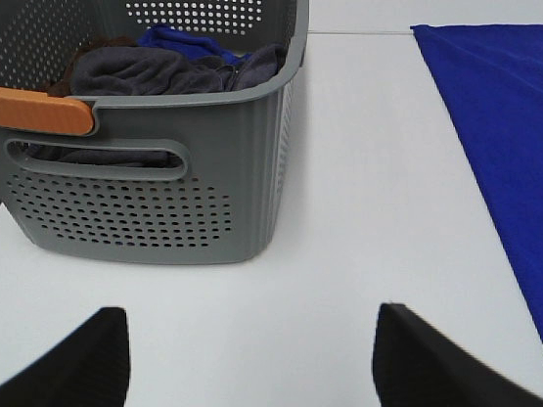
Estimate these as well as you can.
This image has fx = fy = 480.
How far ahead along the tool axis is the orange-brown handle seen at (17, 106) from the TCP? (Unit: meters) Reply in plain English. Looking down the gripper's axis, the fingertips are behind the orange-brown handle seen at (17, 106) by 0.185 m.
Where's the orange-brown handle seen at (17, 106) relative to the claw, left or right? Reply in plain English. The lateral correction needed for the orange-brown handle seen at (17, 106) is to the left.
